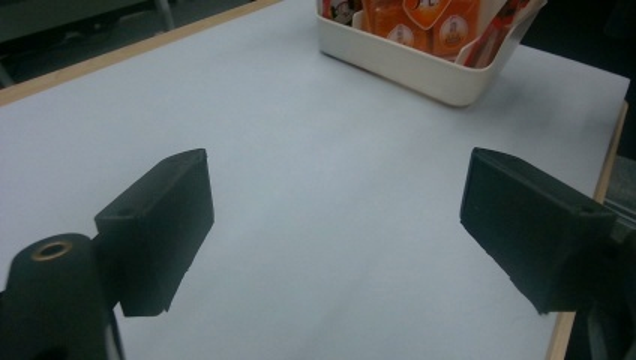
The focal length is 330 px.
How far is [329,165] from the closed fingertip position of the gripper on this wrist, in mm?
190

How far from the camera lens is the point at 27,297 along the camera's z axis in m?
0.055

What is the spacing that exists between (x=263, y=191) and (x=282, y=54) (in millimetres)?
240

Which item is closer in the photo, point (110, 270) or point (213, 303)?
point (110, 270)

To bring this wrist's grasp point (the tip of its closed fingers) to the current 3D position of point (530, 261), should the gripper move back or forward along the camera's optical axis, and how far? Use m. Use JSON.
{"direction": "back", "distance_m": 0.034}

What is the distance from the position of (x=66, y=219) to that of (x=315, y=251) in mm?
191

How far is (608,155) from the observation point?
12.76 inches

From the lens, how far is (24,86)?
1.223 ft

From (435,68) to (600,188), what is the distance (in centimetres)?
18.7

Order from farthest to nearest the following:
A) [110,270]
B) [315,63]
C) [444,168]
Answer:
[315,63] > [444,168] > [110,270]

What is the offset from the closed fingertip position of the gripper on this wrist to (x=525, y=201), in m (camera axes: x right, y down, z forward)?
(0.039, 0.009, -0.039)

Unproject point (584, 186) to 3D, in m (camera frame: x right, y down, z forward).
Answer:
(0.241, 0.006, 0.292)

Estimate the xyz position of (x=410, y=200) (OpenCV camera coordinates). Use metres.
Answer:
(0.078, 0.017, 0.275)

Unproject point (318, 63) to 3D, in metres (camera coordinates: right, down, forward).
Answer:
(0.001, -0.151, 0.423)

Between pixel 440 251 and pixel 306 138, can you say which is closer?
pixel 440 251

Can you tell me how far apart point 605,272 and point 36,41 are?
2.312 m

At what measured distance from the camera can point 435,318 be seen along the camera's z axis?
0.685 feet

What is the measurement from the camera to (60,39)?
1735mm

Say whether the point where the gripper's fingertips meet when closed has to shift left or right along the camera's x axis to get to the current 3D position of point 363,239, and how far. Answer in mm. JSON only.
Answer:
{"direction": "right", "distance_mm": 30}

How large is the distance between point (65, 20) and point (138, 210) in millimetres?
1842

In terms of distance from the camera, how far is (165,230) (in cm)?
7.6

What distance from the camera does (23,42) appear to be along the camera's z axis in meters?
1.623

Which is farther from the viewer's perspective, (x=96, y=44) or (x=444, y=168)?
(x=96, y=44)

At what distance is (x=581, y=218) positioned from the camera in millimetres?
60

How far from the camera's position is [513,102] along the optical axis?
380mm

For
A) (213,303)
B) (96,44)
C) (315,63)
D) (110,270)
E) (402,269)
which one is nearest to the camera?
(110,270)

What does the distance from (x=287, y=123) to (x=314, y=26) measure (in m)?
0.245
